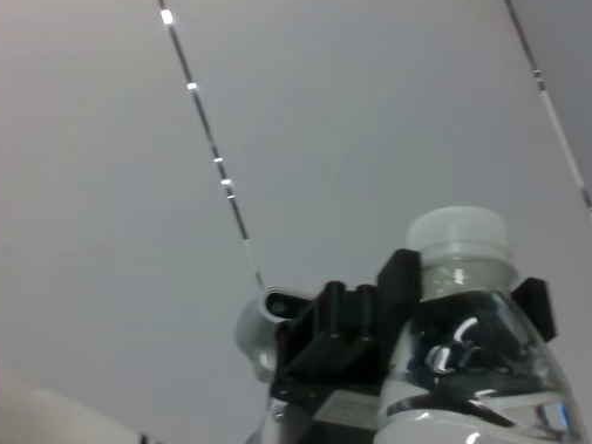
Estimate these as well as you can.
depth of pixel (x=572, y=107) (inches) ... 30.7
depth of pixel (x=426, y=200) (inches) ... 31.6
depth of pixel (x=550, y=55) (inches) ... 31.0
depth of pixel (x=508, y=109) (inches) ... 32.5
